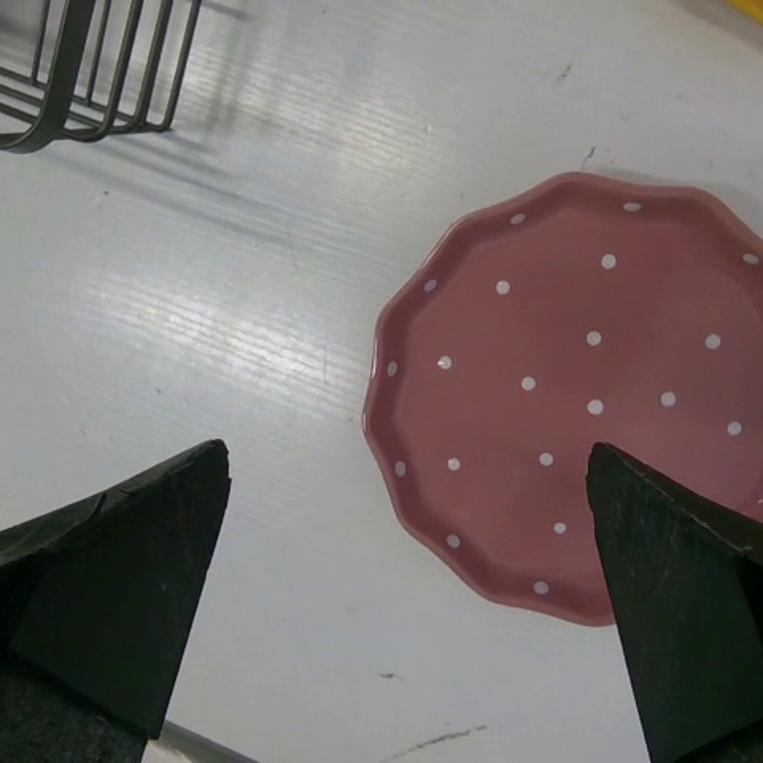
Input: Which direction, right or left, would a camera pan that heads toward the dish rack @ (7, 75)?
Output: left
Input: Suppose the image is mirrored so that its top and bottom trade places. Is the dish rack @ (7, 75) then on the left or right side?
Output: left
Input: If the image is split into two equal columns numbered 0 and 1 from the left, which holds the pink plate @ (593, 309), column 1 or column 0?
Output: column 1
